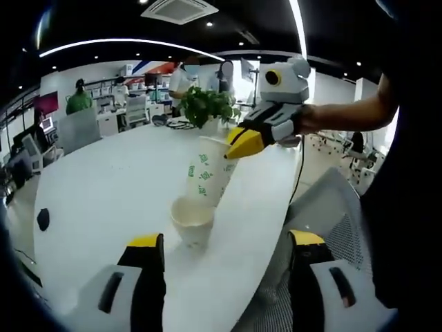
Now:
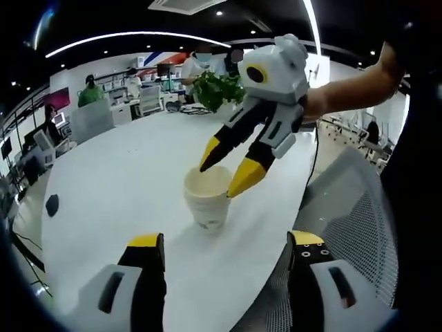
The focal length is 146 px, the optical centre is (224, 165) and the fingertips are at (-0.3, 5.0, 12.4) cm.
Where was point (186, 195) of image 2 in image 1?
[176, 221]
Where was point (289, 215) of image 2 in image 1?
[273, 231]
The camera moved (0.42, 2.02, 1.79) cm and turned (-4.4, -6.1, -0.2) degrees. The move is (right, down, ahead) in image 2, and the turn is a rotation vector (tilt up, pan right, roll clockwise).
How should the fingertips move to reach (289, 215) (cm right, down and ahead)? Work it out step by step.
Match in image 1: (273, 231)
Lens distortion: too large to triangulate
Depth by eye ≈ 28.2 cm
Right of the camera ≈ 13.9 cm
Down from the camera ≈ 10.8 cm
From the fingertips = (right, down, depth) - fingertips = (13.9, 10.8, 28.2) - (-0.3, 5.0, 12.4) = (14.2, 5.8, 15.8) cm
Between the fingers? no
